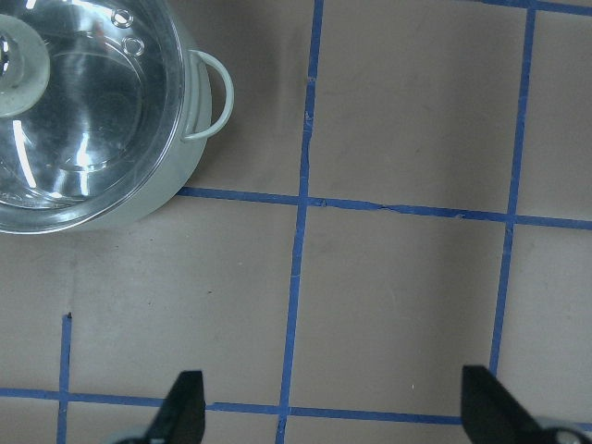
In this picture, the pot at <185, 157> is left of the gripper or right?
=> left
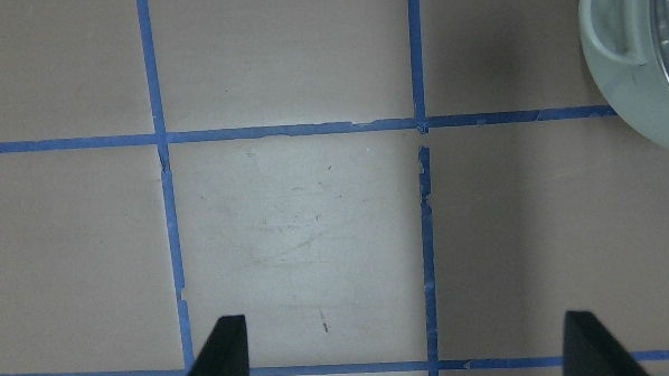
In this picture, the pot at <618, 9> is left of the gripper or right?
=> right
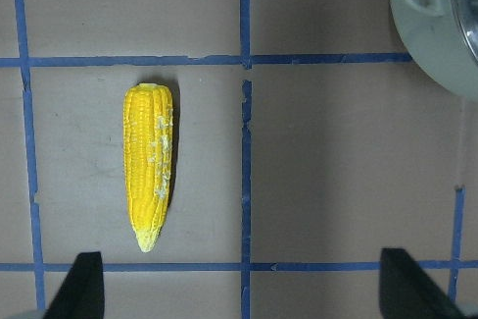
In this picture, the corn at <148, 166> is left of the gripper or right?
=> left
